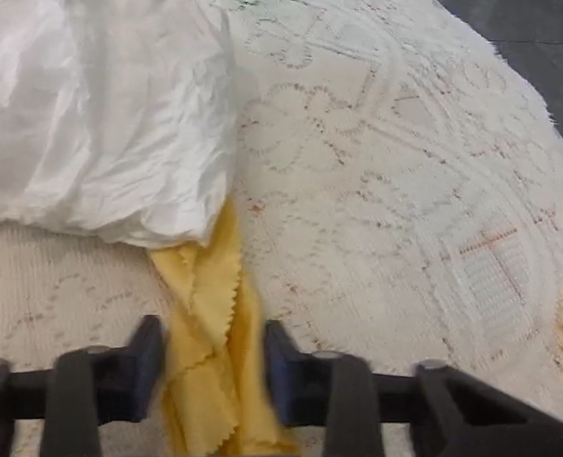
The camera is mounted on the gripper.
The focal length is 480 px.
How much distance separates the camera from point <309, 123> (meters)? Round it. 0.23m
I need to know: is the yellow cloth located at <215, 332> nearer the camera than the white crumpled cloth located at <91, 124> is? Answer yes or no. yes
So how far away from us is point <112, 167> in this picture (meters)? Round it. 0.16m
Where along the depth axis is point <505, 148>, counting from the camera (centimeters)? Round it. 24cm
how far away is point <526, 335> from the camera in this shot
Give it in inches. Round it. 7in
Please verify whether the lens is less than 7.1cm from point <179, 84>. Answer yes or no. no
